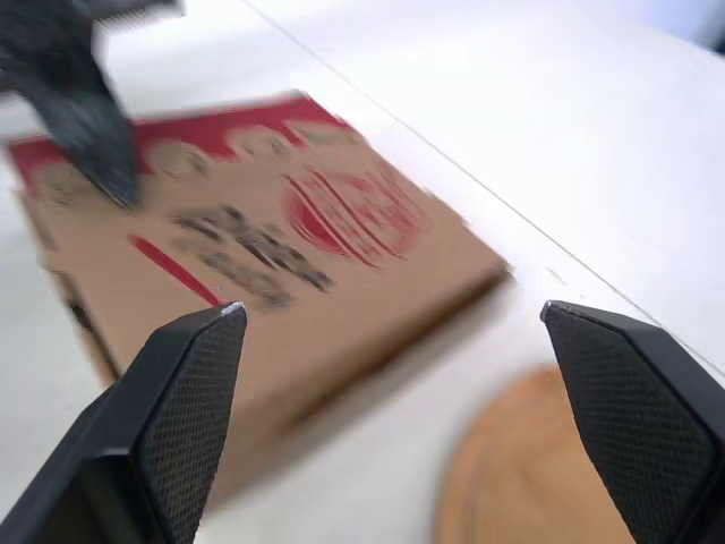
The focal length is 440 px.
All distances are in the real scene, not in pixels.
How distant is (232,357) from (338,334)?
9.2 cm

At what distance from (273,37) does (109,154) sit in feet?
0.992

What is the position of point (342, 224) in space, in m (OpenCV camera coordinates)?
(-0.011, -0.024, 0.223)

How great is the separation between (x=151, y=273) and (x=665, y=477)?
0.177 meters

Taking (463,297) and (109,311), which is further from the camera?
(463,297)

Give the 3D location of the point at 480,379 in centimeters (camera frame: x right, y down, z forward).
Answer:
(6.3, 5.8, 23.9)

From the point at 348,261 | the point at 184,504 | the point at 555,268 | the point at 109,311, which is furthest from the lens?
the point at 555,268

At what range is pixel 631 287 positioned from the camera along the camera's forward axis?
289 mm

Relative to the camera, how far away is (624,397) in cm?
7.3

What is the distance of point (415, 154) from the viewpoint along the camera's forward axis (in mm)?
346

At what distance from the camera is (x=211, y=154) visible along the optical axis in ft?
0.768

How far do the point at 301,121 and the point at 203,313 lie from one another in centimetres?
21.0

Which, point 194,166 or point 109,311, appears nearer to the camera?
point 109,311

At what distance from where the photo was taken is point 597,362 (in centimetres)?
8.1

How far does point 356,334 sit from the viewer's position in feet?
0.610

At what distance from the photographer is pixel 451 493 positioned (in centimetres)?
19.4

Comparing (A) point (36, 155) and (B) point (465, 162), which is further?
(B) point (465, 162)

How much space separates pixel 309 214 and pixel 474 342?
11.8cm

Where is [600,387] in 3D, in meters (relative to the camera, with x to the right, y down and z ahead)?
(0.043, 0.021, 0.080)

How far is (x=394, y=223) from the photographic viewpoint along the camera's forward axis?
0.231 meters

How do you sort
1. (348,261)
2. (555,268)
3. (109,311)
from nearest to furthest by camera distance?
1. (109,311)
2. (348,261)
3. (555,268)

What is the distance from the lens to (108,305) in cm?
16.7

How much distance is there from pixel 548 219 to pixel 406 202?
0.133 m
